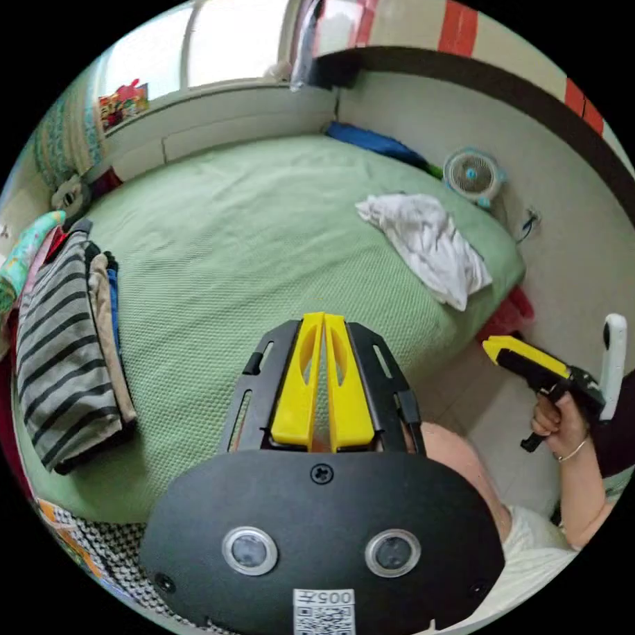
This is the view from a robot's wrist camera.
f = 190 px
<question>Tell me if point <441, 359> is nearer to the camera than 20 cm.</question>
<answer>no</answer>
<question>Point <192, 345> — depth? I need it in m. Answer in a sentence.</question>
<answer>The camera sees point <192, 345> at a depth of 0.290 m.</answer>
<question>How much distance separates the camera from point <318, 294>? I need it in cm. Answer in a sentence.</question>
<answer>The z-distance from the camera to point <318, 294> is 35.0 cm.</answer>
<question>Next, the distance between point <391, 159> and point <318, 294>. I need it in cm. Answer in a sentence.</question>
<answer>The distance separating point <391, 159> and point <318, 294> is roughly 114.9 cm.</answer>
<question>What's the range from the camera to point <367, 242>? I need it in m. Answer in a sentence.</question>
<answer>From the lens, point <367, 242> is about 0.420 m away.</answer>
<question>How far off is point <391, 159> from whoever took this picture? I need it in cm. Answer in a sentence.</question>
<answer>Point <391, 159> has a depth from the camera of 90.0 cm.</answer>
